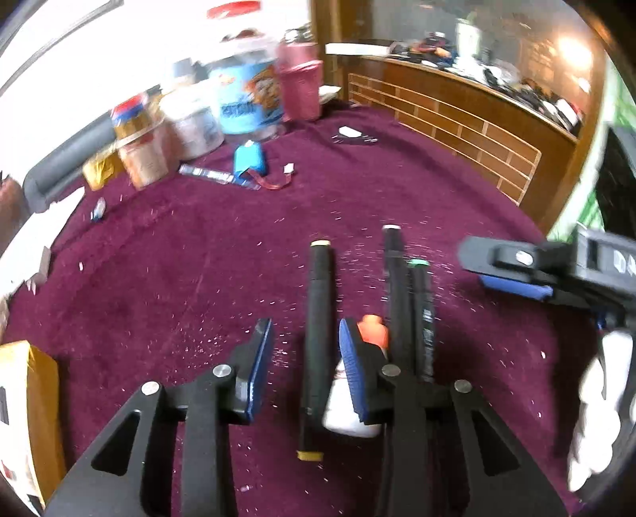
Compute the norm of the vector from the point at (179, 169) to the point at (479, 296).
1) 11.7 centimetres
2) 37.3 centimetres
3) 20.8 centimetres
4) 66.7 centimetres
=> 2) 37.3 centimetres
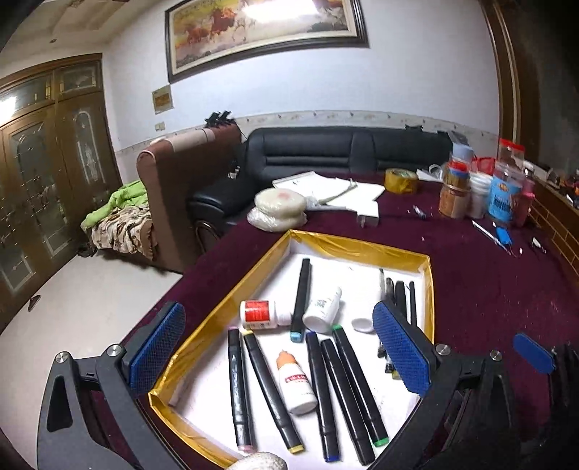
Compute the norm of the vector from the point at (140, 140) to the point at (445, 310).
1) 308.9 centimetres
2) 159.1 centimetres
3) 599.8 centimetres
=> 1) 308.9 centimetres
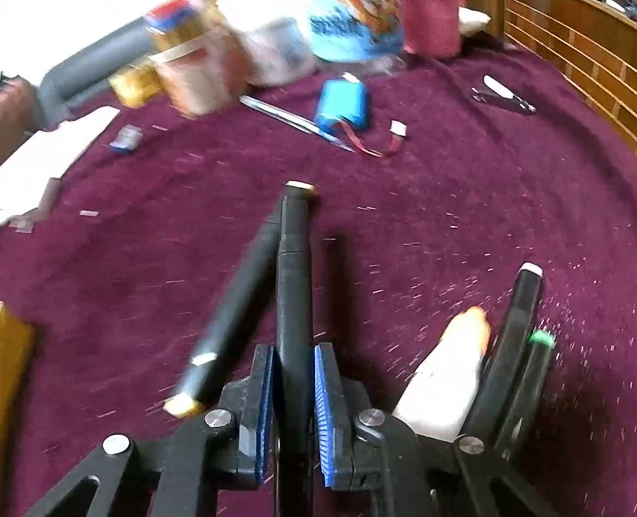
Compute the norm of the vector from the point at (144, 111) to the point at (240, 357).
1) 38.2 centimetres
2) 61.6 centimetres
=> 1) 38.2 centimetres
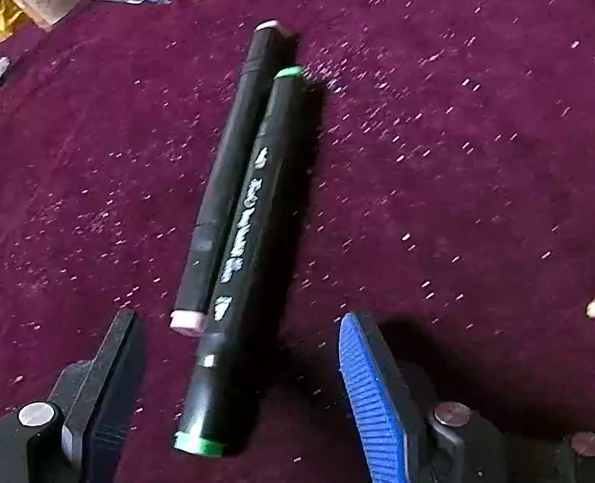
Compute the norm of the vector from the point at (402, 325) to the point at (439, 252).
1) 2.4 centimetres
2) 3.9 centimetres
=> 1) 2.4 centimetres
